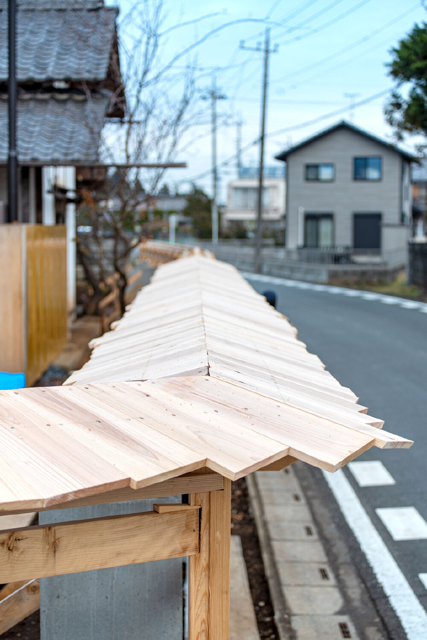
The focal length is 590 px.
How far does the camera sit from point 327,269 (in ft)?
81.9

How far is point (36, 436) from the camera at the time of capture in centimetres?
185

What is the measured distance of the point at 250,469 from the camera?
5.49 feet

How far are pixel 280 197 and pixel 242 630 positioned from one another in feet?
198

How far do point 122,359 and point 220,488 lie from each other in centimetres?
107

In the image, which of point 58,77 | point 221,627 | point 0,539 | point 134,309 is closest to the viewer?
point 0,539

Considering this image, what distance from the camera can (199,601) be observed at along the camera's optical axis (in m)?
2.21

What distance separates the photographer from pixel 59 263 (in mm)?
10562

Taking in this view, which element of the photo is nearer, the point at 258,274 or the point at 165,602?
the point at 165,602

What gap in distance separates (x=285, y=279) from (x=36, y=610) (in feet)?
77.0

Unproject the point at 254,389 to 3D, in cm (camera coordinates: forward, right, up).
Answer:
(236, 16, -28)

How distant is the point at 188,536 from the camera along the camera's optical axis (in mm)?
2111

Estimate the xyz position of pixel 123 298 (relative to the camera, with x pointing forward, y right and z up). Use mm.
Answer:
(11125, -1695, 405)

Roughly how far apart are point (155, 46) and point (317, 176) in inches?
940

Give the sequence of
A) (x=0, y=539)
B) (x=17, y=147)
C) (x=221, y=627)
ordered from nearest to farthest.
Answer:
(x=0, y=539) → (x=221, y=627) → (x=17, y=147)

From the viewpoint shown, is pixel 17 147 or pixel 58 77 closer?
pixel 17 147

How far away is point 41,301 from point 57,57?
4907 mm

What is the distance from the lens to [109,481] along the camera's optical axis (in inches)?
62.1

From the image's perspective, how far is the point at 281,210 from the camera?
6009 centimetres

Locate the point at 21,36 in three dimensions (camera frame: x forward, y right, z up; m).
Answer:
(11.37, -3.68, 5.44)

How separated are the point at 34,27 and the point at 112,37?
2015mm

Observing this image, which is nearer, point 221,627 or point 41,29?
point 221,627

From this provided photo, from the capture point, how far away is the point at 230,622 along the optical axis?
3.65 m
